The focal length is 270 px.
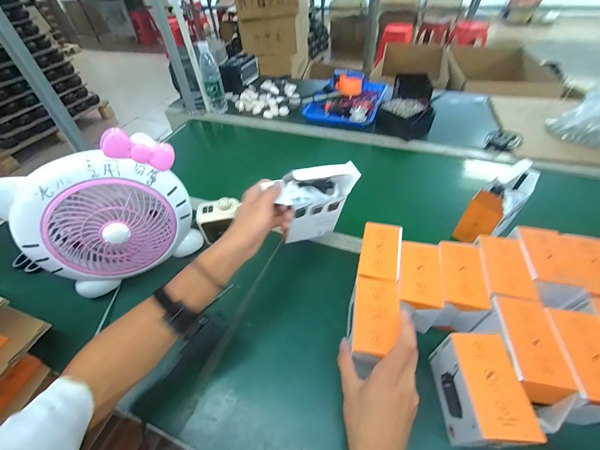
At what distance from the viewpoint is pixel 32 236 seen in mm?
422

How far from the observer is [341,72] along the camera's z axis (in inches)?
43.02

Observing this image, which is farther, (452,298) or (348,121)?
(348,121)

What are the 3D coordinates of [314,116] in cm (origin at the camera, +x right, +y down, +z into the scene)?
(5.2, -39.6, 98.7)

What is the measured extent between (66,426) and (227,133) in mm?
1013

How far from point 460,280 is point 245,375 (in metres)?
0.36

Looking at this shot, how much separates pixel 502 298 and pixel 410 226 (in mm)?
420

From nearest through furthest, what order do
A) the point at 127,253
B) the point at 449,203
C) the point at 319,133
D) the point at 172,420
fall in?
the point at 172,420 → the point at 127,253 → the point at 449,203 → the point at 319,133

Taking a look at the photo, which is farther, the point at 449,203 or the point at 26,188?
the point at 449,203

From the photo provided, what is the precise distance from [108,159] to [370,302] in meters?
0.46

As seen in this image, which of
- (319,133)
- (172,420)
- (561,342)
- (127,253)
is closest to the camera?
(561,342)

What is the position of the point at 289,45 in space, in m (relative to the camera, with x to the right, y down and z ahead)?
(-0.060, -1.071, 1.614)

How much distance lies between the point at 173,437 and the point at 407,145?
88.9cm

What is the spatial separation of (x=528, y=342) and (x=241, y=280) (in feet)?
1.51

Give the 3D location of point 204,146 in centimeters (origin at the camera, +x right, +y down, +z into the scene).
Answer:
(-39.5, -32.5, 112.4)

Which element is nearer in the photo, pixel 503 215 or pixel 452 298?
pixel 452 298

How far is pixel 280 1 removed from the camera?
144.4cm

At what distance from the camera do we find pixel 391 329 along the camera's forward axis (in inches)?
14.26

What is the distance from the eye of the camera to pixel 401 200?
32.20 inches

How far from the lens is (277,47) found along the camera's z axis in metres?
1.61

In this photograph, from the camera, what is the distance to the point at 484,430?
0.959ft

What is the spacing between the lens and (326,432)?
0.37 m

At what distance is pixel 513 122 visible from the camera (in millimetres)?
913
